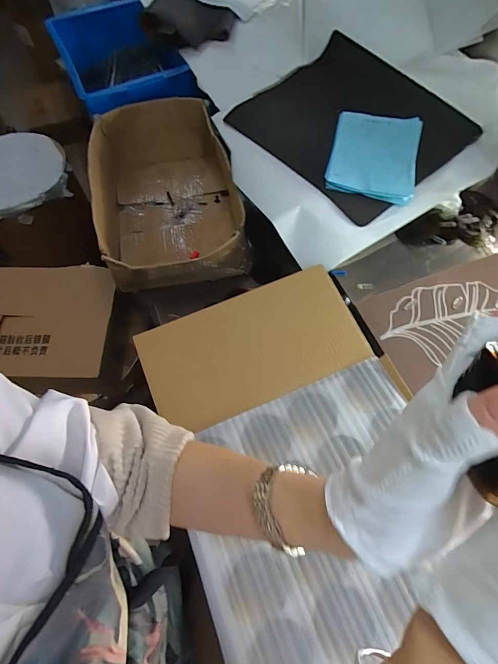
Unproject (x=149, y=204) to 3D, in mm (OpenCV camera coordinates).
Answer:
(-233, -298, 802)

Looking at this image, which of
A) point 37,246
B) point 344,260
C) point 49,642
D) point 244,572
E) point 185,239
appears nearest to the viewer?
point 49,642

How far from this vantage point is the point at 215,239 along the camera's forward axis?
73.4 centimetres

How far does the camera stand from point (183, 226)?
77.1cm

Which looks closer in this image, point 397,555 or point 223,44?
point 397,555

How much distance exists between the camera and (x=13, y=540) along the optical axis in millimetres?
197

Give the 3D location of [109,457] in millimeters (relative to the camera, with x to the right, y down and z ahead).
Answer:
(-111, 100, 274)

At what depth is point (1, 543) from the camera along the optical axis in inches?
7.59

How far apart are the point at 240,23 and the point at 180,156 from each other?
12.85 inches

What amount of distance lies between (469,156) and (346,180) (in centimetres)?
25.5

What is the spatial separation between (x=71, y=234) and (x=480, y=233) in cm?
119.5

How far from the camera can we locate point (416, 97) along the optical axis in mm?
673

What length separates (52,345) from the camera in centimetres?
80.5

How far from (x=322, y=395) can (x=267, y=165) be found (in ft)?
1.403

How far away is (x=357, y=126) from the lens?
655 mm

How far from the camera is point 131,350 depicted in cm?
90.4

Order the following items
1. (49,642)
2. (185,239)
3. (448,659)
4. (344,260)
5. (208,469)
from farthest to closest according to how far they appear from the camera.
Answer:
(185,239) → (344,260) → (208,469) → (49,642) → (448,659)

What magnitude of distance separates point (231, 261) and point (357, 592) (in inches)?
20.90

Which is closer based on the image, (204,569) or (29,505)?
(29,505)

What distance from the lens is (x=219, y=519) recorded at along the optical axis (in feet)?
0.889

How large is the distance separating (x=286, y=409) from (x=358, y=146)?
500 mm

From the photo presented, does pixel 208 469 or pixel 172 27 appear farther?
pixel 172 27

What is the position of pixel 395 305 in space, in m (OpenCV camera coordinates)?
(0.225, -0.040, 0.528)
